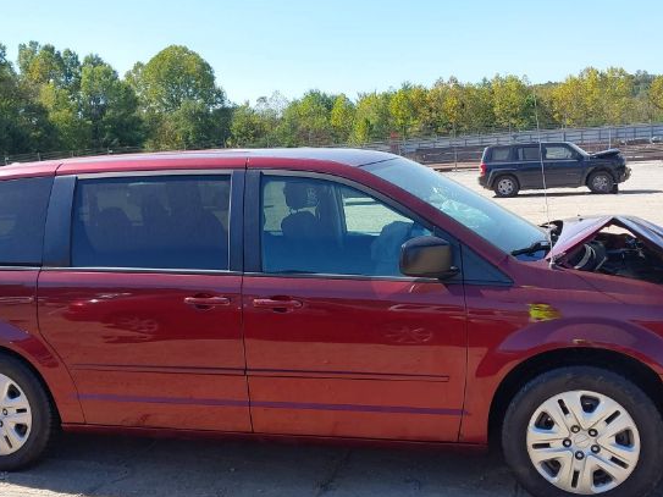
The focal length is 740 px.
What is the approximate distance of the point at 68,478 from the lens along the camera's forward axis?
4.19 metres

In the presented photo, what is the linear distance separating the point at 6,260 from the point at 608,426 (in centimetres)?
333

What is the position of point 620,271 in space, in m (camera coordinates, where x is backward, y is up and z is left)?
(-3.74, -0.11, -1.43)

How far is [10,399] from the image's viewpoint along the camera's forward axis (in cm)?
421

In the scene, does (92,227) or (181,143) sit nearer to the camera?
(92,227)

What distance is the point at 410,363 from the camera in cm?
363

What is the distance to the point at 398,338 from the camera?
3.62m

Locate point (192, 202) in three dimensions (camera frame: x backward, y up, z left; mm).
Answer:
(-4017, 253, 759)

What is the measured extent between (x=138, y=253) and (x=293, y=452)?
1504 mm

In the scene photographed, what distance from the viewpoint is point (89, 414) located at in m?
4.12

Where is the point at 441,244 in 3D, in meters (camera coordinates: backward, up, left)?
(-3.52, 0.02, -0.52)

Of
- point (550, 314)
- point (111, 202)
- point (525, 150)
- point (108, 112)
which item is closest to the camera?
point (550, 314)

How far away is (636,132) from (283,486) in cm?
5804

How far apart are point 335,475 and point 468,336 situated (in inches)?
46.2

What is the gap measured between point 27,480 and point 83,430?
1.38 ft

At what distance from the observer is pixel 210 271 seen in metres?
3.89

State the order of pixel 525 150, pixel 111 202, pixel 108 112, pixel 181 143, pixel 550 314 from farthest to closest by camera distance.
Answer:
pixel 108 112 > pixel 181 143 > pixel 525 150 > pixel 111 202 > pixel 550 314

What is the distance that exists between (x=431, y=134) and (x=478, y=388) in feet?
229

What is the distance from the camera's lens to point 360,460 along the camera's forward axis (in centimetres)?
429

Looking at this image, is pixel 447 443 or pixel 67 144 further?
pixel 67 144

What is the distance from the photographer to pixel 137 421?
4.07 meters

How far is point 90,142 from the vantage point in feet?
244

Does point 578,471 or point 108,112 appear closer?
point 578,471
